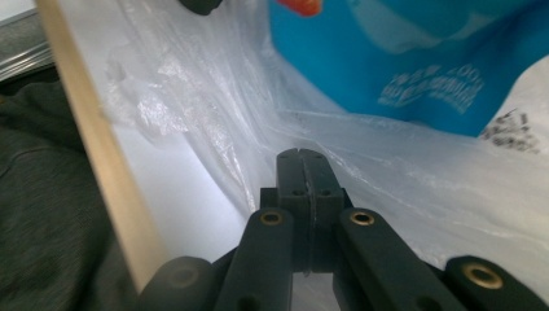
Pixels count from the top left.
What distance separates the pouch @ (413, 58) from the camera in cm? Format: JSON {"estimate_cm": 9}
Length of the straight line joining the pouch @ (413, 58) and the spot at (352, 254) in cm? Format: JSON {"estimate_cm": 6}
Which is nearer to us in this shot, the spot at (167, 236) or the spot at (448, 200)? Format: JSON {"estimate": "spot at (448, 200)"}
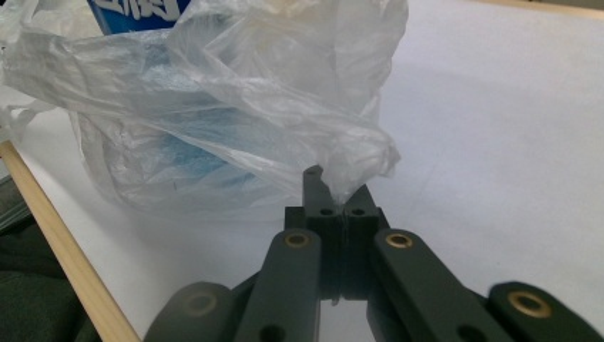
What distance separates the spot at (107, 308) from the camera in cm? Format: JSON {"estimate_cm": 19}
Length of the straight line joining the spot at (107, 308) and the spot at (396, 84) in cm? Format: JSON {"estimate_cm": 30}
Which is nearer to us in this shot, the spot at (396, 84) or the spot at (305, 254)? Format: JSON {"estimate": "spot at (305, 254)"}
